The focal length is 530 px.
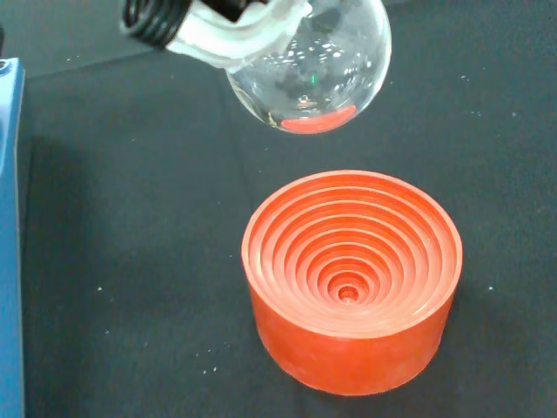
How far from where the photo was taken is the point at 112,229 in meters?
0.32

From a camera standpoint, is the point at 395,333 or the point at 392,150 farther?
the point at 392,150

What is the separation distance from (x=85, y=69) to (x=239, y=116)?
0.504 feet

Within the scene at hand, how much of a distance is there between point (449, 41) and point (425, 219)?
0.822ft

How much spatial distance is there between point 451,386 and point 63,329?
19.2 centimetres

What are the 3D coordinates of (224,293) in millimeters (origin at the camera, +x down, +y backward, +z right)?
(45, -284, -30)

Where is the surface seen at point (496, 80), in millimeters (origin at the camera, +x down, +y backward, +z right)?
(-96, -399, 160)

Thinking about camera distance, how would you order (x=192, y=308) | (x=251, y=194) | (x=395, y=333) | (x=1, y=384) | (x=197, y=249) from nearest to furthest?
(x=395, y=333), (x=1, y=384), (x=192, y=308), (x=197, y=249), (x=251, y=194)

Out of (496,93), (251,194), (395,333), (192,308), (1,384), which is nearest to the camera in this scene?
(395,333)

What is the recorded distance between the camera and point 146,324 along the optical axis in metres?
0.27

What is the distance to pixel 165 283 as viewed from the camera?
0.955 ft

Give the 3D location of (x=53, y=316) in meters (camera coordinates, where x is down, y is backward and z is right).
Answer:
(0.056, -0.282, -0.119)

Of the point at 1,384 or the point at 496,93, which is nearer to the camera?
the point at 1,384

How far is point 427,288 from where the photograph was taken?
0.23 metres

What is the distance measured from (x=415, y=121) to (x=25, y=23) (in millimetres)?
386

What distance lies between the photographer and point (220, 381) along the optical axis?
25.0 cm

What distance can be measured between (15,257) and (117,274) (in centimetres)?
5.4

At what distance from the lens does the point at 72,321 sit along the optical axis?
278 millimetres

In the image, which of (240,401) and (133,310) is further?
(133,310)

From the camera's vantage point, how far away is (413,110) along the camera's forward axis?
0.38 metres

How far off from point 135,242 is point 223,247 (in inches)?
2.08

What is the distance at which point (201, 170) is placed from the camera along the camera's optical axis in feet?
1.16

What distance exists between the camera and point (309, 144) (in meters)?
0.36
